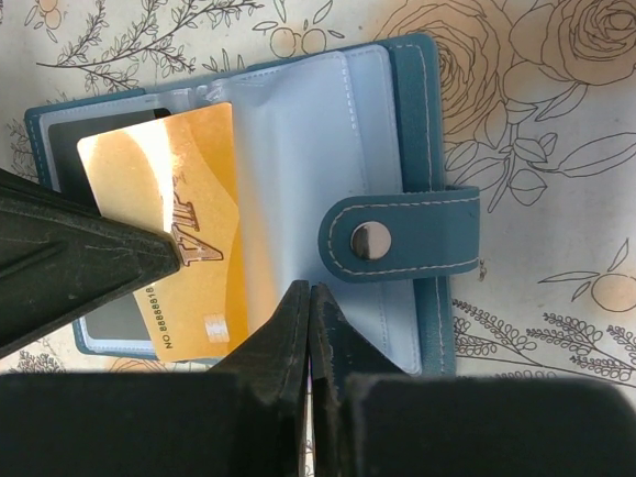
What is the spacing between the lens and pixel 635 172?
11.9cm

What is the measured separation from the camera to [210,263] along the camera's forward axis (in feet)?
0.535

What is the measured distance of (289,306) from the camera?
118 millimetres

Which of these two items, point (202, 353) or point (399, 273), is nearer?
point (399, 273)

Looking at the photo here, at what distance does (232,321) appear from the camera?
0.549 ft

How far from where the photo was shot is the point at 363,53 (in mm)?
133

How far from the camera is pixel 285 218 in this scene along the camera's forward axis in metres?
0.151

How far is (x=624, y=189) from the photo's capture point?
0.394 feet

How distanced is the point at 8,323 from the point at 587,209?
17.8cm

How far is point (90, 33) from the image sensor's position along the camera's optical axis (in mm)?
176

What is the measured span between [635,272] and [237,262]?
11.6 cm

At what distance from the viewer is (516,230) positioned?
0.432 feet

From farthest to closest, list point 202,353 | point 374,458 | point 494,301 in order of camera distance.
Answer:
point 202,353 > point 494,301 > point 374,458

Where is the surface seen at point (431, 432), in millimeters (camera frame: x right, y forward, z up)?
(7, 31, -13)

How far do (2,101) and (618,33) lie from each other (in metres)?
0.227

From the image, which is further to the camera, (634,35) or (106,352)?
(106,352)

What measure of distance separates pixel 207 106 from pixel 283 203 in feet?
0.130

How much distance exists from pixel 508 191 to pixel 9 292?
0.514 ft

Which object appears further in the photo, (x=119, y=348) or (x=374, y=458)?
(x=119, y=348)

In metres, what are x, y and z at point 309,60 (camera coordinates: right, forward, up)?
(-0.003, 0.140, 0.053)

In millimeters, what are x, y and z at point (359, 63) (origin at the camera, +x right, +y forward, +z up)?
(12, 135, 50)

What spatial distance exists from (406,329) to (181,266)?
79mm

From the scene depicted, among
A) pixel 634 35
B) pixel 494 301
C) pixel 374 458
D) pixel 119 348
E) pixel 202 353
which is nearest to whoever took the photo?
pixel 374 458
